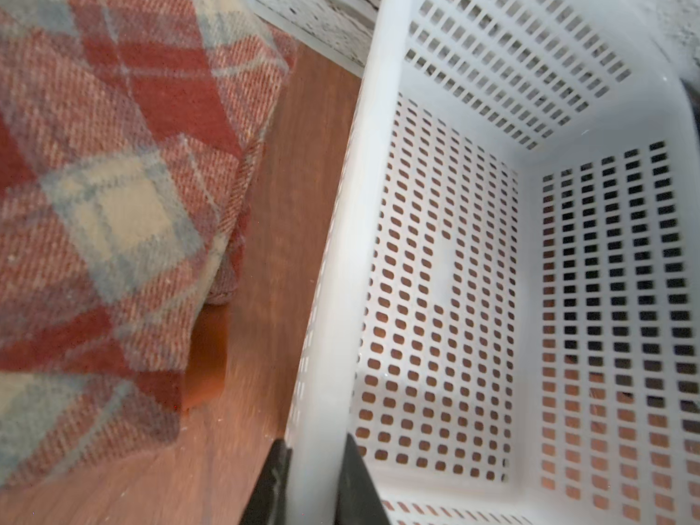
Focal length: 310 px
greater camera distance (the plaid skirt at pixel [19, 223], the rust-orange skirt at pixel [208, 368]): the rust-orange skirt
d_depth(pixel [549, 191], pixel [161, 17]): 169 millimetres
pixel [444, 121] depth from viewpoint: 274 millimetres
